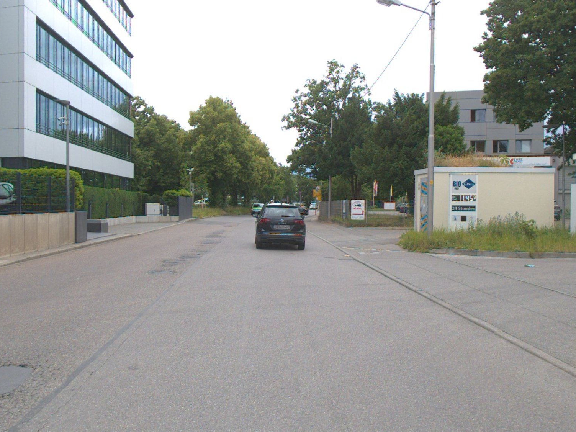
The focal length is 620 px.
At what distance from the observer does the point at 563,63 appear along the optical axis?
28.9m

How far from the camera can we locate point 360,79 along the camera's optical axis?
204 feet

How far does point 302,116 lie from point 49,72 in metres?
33.8

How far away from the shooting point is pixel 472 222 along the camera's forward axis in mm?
22365

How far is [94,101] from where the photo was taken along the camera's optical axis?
42.7 metres

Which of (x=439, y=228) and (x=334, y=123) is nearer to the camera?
(x=439, y=228)

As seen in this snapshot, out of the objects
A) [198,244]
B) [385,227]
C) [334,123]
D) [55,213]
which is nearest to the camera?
[55,213]

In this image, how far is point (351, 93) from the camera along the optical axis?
63.6 metres

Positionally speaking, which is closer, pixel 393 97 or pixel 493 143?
pixel 393 97

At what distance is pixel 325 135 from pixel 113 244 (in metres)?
31.1

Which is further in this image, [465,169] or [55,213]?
[465,169]

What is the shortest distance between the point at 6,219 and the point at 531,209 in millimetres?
18986

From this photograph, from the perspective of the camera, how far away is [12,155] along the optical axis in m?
30.5

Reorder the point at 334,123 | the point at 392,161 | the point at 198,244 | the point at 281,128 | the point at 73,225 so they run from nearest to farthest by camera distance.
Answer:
the point at 73,225, the point at 198,244, the point at 392,161, the point at 334,123, the point at 281,128

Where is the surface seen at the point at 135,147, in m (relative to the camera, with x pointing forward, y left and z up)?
(67.70, 16.84, 7.19)

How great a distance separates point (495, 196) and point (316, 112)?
4008cm

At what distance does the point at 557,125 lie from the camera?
30.4m

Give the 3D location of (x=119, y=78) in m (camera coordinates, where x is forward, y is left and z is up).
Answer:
(50.25, 13.81, 10.74)

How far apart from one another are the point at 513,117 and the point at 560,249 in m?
12.2

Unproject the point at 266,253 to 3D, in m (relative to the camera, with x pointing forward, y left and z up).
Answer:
(20.53, 0.70, -1.18)

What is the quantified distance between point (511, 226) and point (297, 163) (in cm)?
4479

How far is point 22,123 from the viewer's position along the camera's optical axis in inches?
1194

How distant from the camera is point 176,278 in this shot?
42.3 ft
